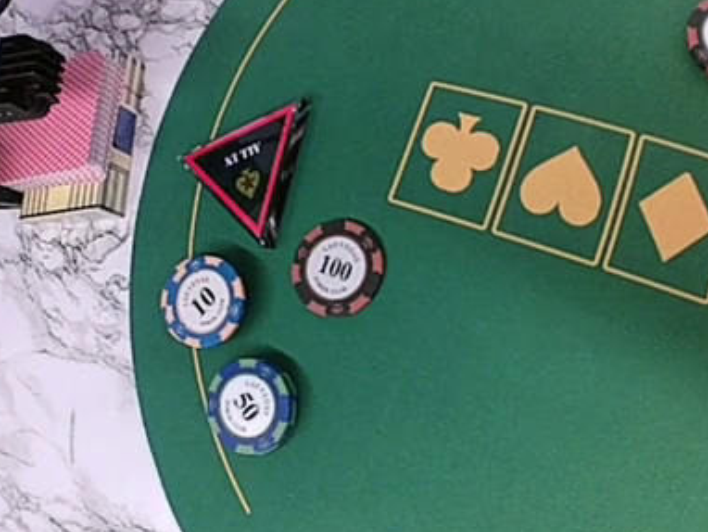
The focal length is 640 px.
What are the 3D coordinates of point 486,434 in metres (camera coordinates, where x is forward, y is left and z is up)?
(0.230, -0.050, -0.063)

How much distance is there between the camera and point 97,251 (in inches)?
12.57

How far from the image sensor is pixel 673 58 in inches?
8.98

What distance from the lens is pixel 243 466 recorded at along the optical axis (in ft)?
0.864

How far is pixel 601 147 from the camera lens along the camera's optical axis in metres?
0.234

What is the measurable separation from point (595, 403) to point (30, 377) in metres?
0.289

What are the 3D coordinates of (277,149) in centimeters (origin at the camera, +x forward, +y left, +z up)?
(27.4, 3.3, 5.1)

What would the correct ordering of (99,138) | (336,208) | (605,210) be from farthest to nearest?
(99,138), (336,208), (605,210)

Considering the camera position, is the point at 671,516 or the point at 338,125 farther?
the point at 338,125

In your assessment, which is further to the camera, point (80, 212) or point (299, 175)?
point (80, 212)

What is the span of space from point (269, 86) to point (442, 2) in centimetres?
9.0

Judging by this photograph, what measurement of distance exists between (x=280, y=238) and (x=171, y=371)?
0.266 ft

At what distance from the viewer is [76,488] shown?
297 mm

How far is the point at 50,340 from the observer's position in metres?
0.322

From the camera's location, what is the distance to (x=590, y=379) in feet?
0.722

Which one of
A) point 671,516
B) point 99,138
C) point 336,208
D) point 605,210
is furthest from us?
point 99,138

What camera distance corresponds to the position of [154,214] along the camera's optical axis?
30.6cm

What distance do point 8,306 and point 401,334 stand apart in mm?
241

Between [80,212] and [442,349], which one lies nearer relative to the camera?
[442,349]

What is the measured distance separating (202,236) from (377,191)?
0.087 metres

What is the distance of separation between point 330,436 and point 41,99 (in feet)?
0.610

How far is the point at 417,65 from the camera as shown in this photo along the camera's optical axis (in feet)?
0.882

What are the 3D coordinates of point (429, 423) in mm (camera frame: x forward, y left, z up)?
(239, -29, -60)
